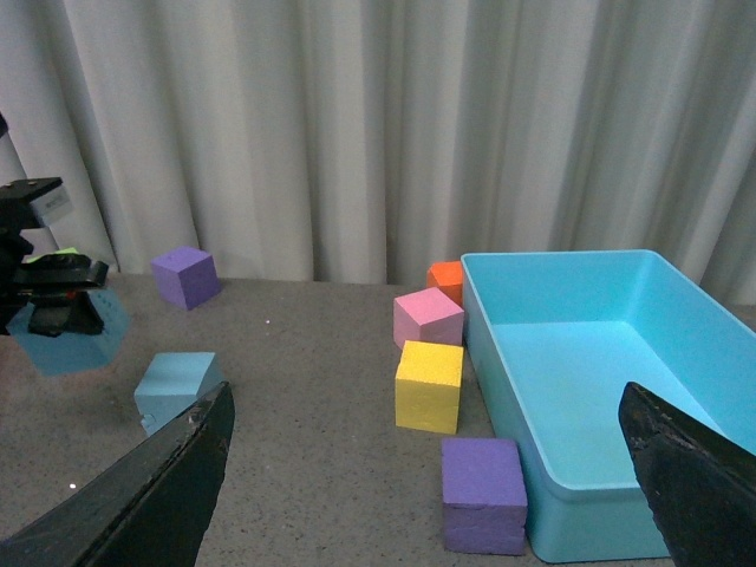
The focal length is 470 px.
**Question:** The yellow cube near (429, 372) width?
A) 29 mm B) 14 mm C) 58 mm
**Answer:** C) 58 mm

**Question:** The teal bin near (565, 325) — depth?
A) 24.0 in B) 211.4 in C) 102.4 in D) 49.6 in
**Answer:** A) 24.0 in

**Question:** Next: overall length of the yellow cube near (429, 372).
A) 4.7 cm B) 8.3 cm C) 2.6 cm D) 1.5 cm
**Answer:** B) 8.3 cm

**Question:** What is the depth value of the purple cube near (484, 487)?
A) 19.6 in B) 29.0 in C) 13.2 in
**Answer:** C) 13.2 in

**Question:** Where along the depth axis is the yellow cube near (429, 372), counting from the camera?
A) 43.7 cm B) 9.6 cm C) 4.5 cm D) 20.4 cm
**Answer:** A) 43.7 cm

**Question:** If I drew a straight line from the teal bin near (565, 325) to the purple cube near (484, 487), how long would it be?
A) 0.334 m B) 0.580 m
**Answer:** A) 0.334 m

